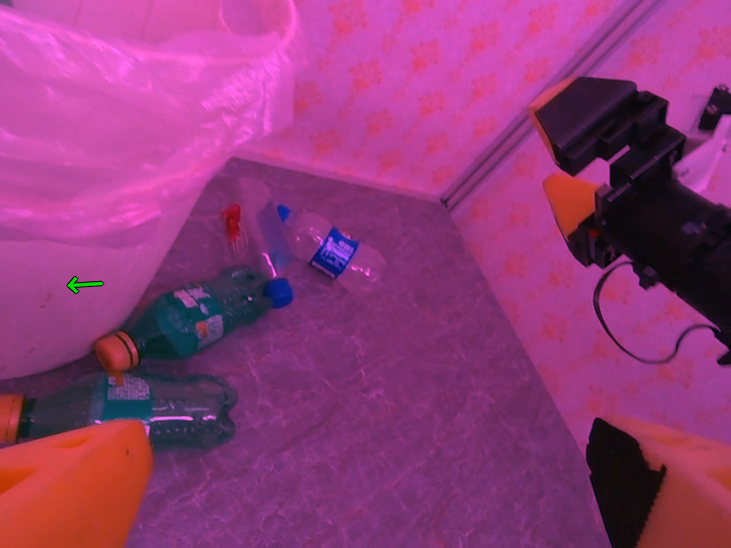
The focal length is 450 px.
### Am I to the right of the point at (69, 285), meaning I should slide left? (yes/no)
yes

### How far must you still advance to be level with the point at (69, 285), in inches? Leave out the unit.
6.4

